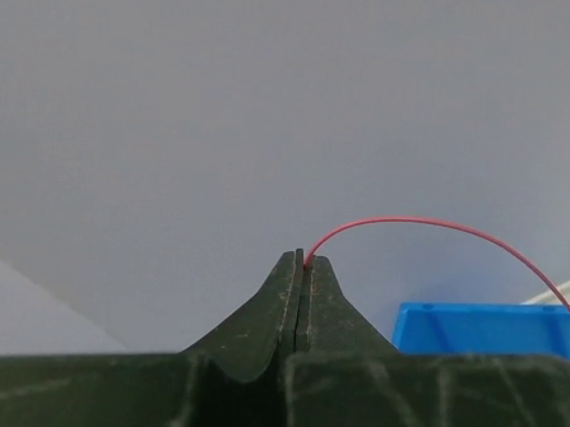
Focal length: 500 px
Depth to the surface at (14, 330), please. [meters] Close to 0.458 m.
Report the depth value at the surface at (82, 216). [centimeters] Estimated at 47.6 cm.
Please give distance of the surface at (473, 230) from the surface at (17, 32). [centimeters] Straight line: 46.9 cm.
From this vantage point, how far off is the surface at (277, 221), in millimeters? Depth: 513 mm.
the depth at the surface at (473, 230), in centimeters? The camera is 55.1 cm from the surface at (473, 230).
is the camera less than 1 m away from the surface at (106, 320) yes
